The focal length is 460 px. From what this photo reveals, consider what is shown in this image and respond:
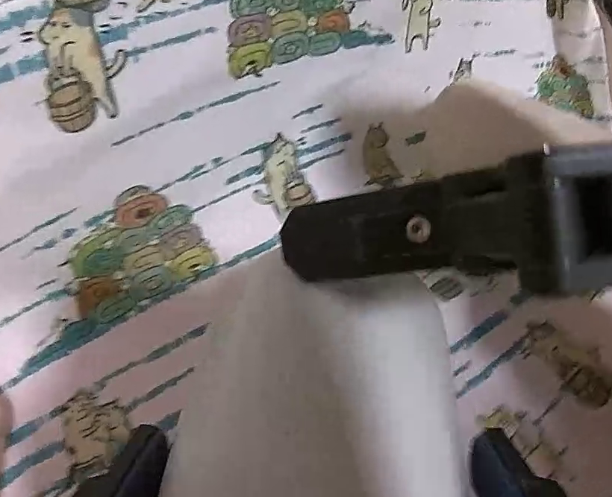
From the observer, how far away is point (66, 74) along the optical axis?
0.147 m

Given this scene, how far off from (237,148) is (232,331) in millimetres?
135

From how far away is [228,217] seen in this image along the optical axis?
0.791 ft

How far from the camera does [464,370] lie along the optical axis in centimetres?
18.2

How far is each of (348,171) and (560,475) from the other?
20.2cm

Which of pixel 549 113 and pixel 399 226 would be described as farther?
pixel 549 113

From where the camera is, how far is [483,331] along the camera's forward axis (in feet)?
0.646

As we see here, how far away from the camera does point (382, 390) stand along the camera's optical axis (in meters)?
0.093

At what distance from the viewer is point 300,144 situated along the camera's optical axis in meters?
0.251

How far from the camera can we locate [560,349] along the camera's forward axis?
18.7cm

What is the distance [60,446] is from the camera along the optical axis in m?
0.157

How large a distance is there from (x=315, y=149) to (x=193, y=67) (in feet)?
0.312

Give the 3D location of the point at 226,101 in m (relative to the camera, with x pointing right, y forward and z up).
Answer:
(-0.037, 0.205, 0.069)

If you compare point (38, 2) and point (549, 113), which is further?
point (549, 113)

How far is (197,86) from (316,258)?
122 millimetres

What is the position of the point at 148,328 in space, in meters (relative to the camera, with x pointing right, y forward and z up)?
(-0.074, 0.202, -0.036)

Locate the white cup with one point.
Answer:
(319, 482)

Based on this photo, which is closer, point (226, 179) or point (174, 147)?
point (174, 147)
